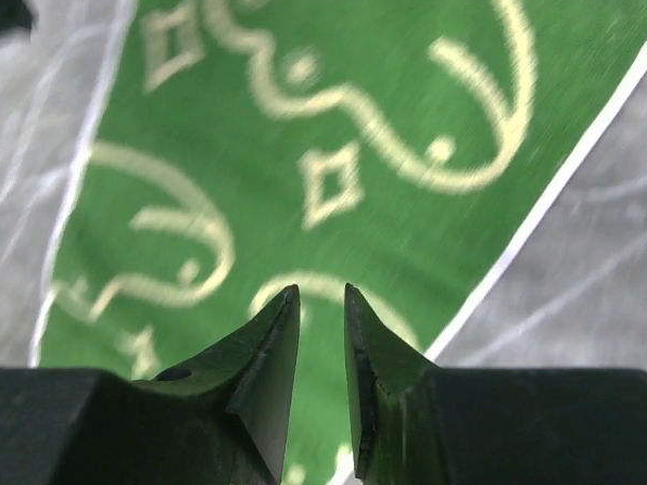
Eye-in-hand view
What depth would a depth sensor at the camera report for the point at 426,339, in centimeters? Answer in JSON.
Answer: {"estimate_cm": 23.6}
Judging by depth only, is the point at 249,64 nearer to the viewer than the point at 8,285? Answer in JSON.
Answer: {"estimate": true}
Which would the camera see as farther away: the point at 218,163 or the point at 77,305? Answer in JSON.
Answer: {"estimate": "point at 77,305"}
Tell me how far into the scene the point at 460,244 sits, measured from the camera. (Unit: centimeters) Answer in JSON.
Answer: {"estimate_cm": 21.7}
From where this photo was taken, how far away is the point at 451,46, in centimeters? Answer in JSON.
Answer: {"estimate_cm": 19.3}
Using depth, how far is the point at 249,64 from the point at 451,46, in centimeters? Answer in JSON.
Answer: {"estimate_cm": 10.1}
